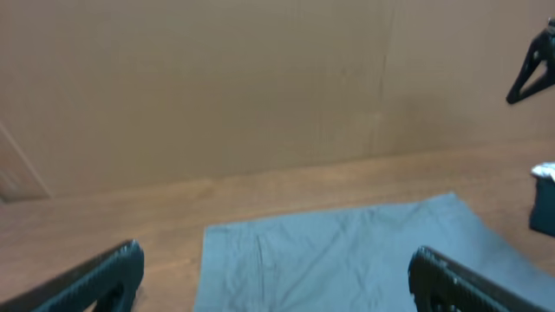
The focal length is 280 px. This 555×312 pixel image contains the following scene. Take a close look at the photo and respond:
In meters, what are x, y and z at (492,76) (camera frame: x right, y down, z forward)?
(0.541, -0.202, 0.703)

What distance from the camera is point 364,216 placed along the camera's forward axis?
0.551 meters

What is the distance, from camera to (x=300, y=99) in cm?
64.3

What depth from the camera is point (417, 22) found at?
59.8 centimetres

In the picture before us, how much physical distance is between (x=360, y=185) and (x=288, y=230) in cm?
23.7

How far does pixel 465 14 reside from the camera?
606 mm

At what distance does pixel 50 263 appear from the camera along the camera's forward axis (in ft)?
1.651

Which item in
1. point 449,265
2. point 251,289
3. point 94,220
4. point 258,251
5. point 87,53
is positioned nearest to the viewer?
point 449,265

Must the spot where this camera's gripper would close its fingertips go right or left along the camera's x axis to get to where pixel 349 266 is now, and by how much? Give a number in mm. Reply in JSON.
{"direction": "right", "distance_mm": 115}

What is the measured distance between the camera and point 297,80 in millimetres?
618

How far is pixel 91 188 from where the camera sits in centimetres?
67.4

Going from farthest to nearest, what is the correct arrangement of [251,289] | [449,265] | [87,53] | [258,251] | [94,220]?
[94,220]
[87,53]
[258,251]
[251,289]
[449,265]

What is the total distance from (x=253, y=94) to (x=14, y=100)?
1.526 ft

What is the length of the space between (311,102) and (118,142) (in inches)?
17.49

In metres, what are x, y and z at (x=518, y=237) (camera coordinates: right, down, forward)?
(0.442, 0.148, 0.514)

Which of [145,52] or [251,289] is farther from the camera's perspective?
[145,52]

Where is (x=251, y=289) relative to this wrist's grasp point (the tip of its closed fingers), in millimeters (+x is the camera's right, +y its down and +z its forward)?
(-39, 166, 326)

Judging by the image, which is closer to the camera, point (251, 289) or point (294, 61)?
point (251, 289)

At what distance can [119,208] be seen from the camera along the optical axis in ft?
2.059

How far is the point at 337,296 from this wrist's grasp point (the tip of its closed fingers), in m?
0.366

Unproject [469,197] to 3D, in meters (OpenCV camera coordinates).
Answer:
(0.420, 0.089, 0.614)

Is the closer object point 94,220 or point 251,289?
point 251,289

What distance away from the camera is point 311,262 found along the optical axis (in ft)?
1.505

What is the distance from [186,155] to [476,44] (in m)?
0.727

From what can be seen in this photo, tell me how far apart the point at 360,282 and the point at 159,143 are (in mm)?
503

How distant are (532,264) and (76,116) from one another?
2.890ft

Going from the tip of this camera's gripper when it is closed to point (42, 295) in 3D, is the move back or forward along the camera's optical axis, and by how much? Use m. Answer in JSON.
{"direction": "back", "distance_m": 0.037}
